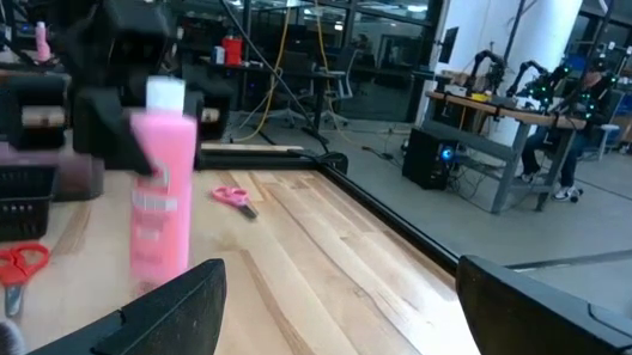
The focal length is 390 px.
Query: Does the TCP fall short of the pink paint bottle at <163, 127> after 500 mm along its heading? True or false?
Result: false
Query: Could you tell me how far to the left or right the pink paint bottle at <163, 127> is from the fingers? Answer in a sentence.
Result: The arm's lateral step to align the jaws with the pink paint bottle at <163, 127> is 12.2 cm to the left.
